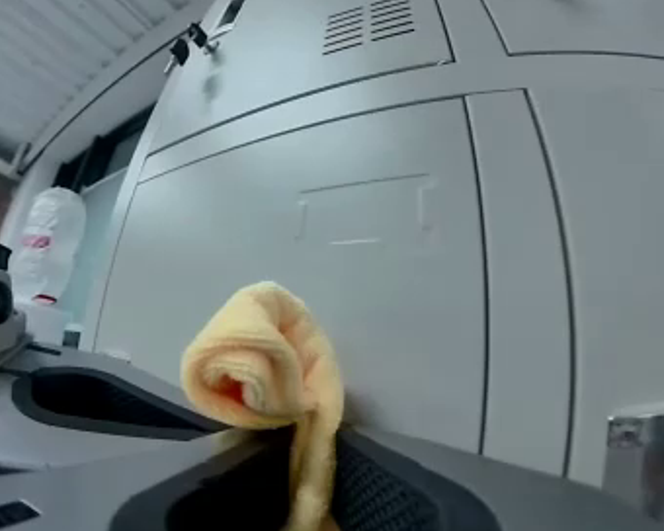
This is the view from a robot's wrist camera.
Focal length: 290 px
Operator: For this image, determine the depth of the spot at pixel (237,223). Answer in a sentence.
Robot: Along the camera's viewing axis, the spot at pixel (237,223) is 16.2 cm out.
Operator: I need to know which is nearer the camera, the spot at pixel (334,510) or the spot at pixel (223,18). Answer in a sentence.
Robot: Of the spot at pixel (223,18) and the spot at pixel (334,510), the one nearer the lens is the spot at pixel (334,510).
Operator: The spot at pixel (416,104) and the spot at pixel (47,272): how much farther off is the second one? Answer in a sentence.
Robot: With the spot at pixel (416,104) set to zero depth, the spot at pixel (47,272) sits at 82.1 cm.
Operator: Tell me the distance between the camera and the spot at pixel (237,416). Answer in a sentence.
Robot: The distance between the camera and the spot at pixel (237,416) comes out to 8.8 cm.
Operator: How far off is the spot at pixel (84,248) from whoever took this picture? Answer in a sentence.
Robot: In camera coordinates, the spot at pixel (84,248) has a depth of 200.3 cm.
